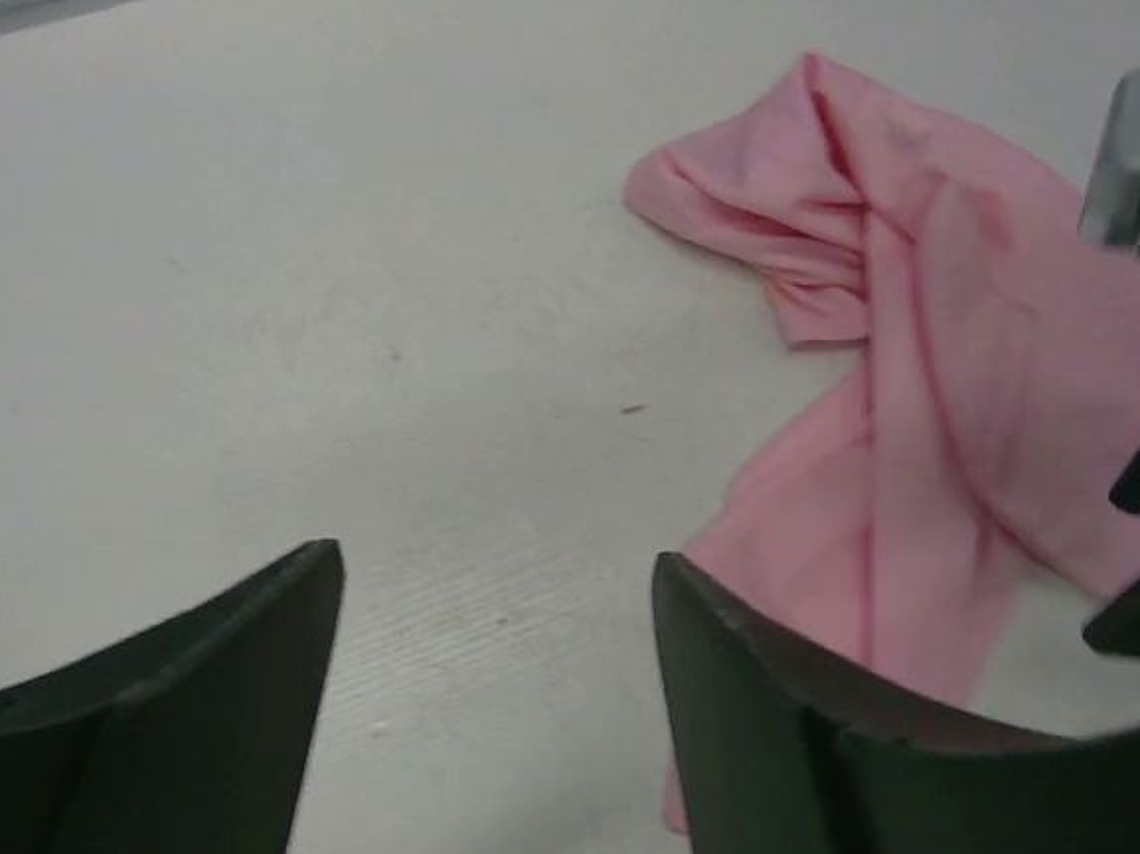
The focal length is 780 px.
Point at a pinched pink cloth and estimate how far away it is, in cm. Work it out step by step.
Position in the image: (886, 526)
Endpoints: (862, 76), (969, 690)
Span in the image = √((969 - 862)² + (690 - 76)²) = 623 px
True span ≈ 31.7 cm
Distance from the camera = focal length × true span / span in the image = 780 × 31.7 / 623 = 39.7 cm
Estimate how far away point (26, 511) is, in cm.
37.0
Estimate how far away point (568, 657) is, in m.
0.353
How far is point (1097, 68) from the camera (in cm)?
45.8
